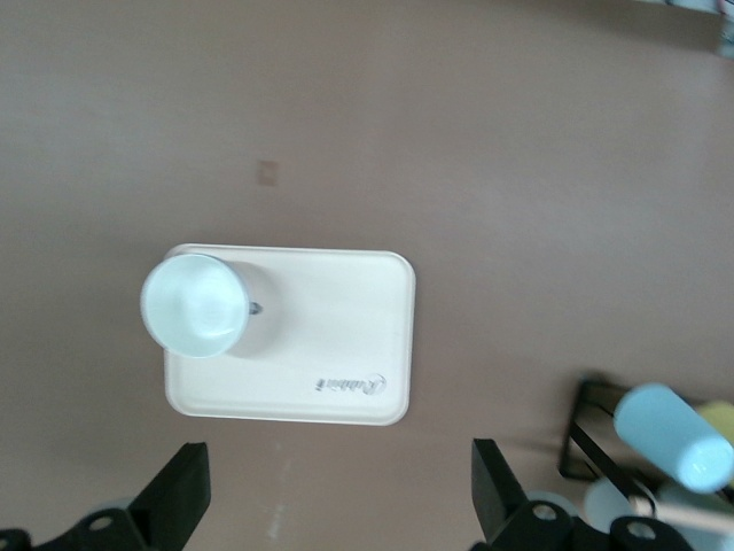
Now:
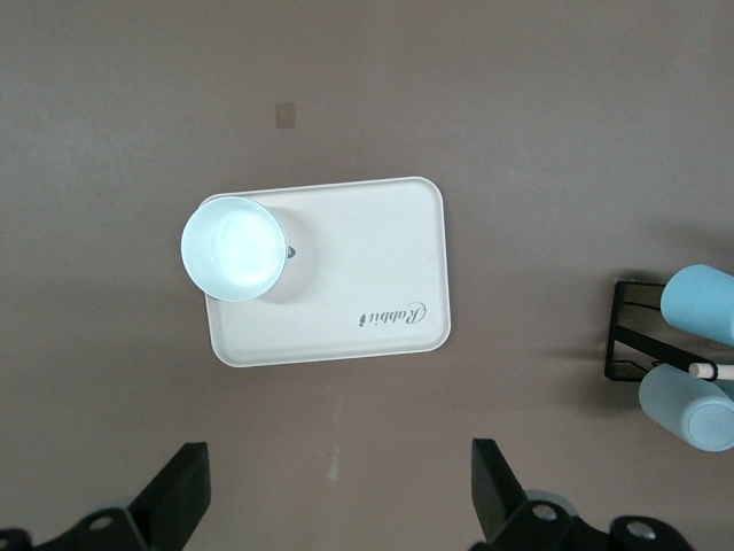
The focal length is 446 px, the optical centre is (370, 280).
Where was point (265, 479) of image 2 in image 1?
[205, 527]
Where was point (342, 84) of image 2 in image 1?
[328, 149]
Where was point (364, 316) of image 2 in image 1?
[322, 381]
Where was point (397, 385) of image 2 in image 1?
[347, 453]
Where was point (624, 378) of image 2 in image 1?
[577, 475]
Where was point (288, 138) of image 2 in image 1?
[267, 196]
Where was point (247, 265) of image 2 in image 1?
[210, 318]
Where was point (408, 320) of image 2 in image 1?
[366, 391]
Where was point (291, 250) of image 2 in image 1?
[257, 307]
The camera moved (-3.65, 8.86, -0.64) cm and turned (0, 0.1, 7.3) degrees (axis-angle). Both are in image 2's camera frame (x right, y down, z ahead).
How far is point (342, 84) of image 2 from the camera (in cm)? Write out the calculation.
In image 1: (328, 149)
Lens distortion: small
Without the rotation = (328, 149) rotated by (0, -0.1, -7.3) degrees = (311, 155)
Shift in y = 155 − 84 = 71 px
Pixels from centre = 155 − 280 = -125 px
Depth = (focal length × move down − pixels from centre × move ahead) / shift = (446 × 8.86 − (-125) × (-0.64)) / 71 = (3951.56 − 80) / 71 = 3871.56 / 71 = 54.5 cm
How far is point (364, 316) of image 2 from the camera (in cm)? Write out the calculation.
In image 1: (322, 381)
Lens distortion: small
Without the rotation = (322, 381) rotated by (0, -0.1, -7.3) degrees = (334, 386)
Shift in y = 386 − 316 = 70 px
Pixels from centre = 386 − 280 = 106 px
Depth = (focal length × move down − pixels from centre × move ahead) / shift = (446 × 8.86 − 106 × (-0.64)) / 70 = (3951.56 − (-67.84)) / 70 = 4019.4 / 70 = 57.4 cm
